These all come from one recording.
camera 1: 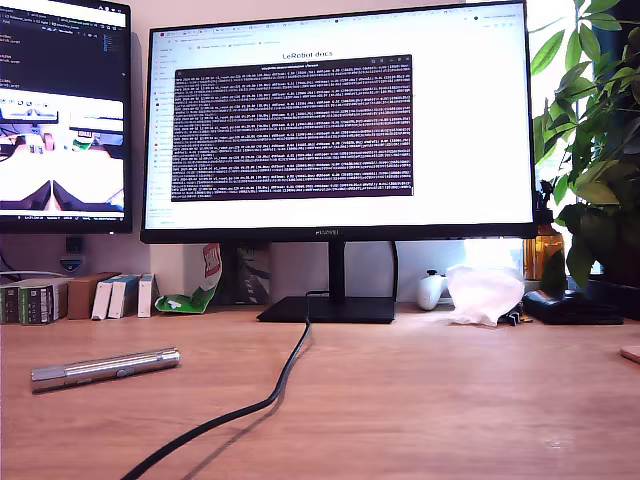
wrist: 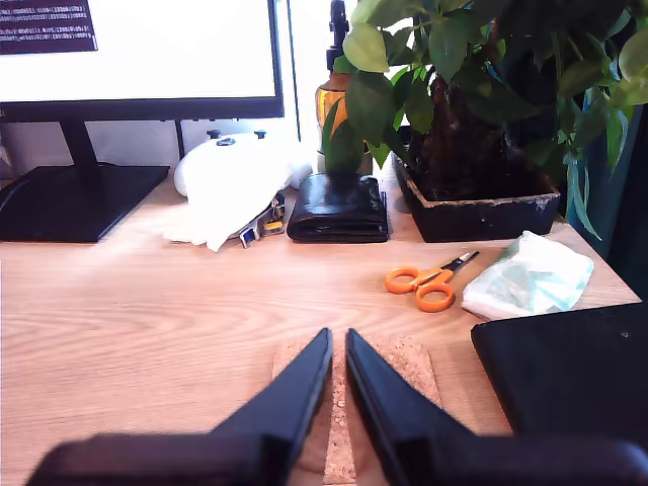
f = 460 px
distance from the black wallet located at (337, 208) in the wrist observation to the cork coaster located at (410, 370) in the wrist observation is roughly 193 mm
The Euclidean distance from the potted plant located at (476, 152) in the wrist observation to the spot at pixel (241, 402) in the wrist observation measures 330 mm.
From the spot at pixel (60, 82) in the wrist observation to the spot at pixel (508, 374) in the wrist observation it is 428 mm.
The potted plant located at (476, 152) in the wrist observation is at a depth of 461 mm.
